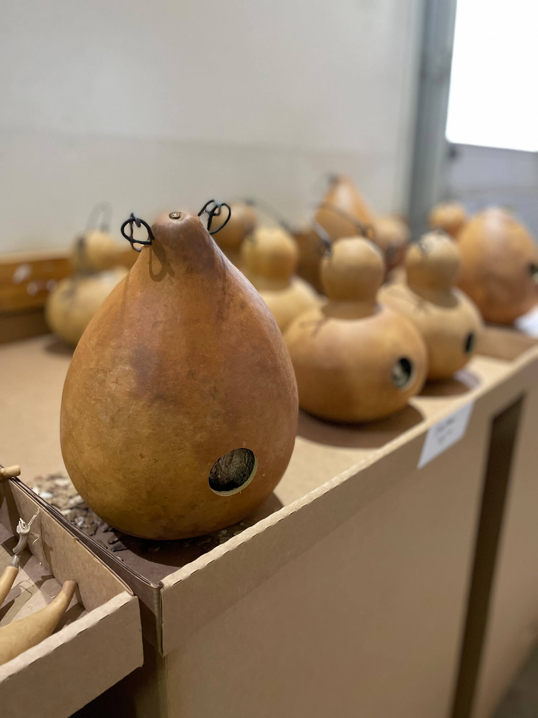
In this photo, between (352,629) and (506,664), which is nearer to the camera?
(352,629)

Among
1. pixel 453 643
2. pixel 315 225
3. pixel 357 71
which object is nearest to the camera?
pixel 315 225

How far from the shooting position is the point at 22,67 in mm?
1009

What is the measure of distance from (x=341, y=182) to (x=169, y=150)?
15.3 inches

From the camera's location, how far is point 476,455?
3.28ft

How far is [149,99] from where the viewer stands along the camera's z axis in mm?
1195

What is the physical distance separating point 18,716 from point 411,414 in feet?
2.12

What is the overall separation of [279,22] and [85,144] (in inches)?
24.7

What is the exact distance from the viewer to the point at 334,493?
0.60 meters

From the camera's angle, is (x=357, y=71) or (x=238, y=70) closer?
(x=238, y=70)

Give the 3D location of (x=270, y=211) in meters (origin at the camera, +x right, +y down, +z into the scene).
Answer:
(0.00, -0.39, 1.53)

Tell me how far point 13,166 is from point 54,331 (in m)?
0.31

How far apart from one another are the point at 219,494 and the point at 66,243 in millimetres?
823

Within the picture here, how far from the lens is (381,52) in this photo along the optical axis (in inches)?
68.7

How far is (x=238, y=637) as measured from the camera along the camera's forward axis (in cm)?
57

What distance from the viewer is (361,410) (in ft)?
2.58

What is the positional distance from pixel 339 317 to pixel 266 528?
0.38 m

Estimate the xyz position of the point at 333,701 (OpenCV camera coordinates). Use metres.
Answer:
(0.08, 0.44, 0.75)

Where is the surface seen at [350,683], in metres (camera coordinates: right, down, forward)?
(0.11, 0.44, 0.78)

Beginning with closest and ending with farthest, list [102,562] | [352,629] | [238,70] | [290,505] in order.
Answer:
[102,562] → [290,505] → [352,629] → [238,70]

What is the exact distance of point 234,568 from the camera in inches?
19.7

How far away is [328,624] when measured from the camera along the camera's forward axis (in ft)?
2.31

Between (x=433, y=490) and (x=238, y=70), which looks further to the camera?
(x=238, y=70)
